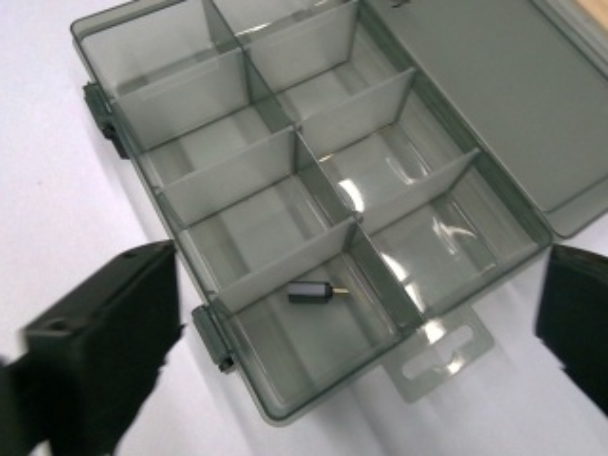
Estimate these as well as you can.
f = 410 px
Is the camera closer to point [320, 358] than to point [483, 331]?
nope
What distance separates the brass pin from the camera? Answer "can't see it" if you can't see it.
roughly 179 mm
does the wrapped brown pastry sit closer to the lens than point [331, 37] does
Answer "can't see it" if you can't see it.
can't see it
